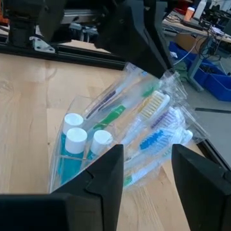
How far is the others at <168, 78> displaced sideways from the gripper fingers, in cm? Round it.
It comes to 3cm to the right.

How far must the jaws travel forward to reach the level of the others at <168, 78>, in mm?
Something like 106mm.

